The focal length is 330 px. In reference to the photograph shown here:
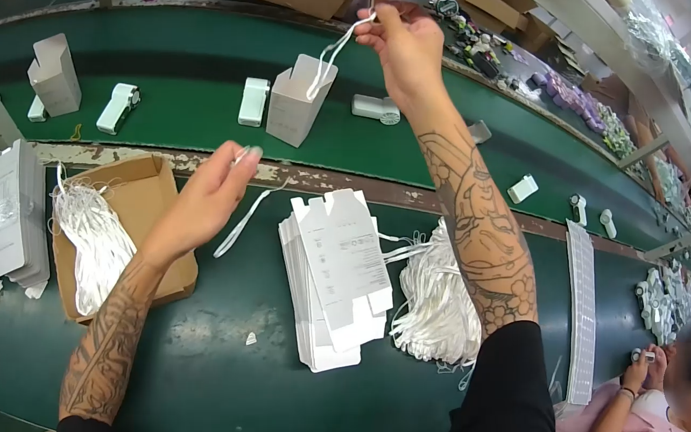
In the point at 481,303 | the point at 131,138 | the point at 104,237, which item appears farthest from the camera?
the point at 131,138

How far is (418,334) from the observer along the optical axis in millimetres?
466

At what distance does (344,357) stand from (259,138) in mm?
366

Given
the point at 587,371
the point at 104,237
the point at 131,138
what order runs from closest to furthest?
the point at 104,237 → the point at 131,138 → the point at 587,371

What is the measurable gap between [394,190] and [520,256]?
0.31 meters

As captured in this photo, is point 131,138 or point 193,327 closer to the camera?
point 193,327

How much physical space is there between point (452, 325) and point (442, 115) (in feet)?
1.02

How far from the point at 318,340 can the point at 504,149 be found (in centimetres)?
66.2

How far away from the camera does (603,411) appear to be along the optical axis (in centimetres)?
65.2

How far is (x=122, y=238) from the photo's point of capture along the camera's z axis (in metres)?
0.38

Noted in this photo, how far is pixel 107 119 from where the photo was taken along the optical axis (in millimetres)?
416

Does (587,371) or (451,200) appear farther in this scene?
(587,371)

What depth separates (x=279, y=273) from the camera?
1.473 ft

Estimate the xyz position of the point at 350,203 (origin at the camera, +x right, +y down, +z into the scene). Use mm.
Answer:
(6, -16, 420)

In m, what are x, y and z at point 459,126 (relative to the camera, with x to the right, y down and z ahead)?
(0.111, -0.089, 0.303)

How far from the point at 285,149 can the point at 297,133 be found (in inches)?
1.72

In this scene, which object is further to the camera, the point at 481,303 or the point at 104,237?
the point at 104,237

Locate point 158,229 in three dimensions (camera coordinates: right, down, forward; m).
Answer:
(-0.180, 0.009, 0.284)

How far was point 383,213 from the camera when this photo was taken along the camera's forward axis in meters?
0.55

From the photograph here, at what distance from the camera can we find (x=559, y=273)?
66.5 centimetres

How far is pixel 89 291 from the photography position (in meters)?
0.33

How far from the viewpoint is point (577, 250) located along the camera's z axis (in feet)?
2.32

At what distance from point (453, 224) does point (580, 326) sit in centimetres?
60.9
